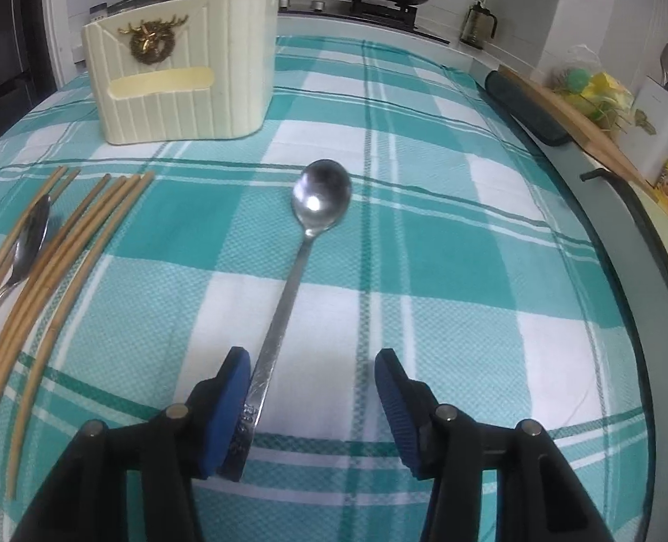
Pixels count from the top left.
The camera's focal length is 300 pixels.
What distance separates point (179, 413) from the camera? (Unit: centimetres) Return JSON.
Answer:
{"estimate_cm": 6.8}
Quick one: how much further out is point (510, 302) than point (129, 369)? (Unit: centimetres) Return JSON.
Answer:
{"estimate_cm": 5.7}
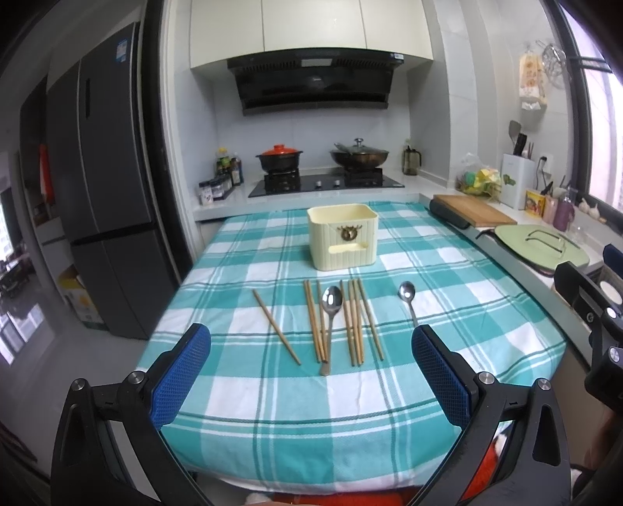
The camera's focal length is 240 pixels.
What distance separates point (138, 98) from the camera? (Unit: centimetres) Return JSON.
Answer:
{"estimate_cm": 64.4}
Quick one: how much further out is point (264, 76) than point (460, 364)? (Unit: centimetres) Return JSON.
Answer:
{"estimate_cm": 93.3}
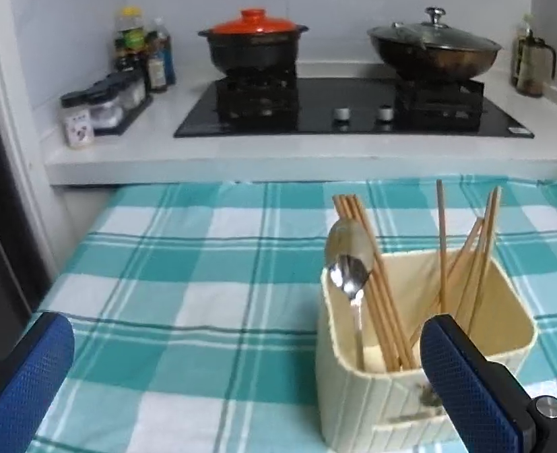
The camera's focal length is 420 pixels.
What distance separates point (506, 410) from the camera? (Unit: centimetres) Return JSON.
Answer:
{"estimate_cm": 7.2}
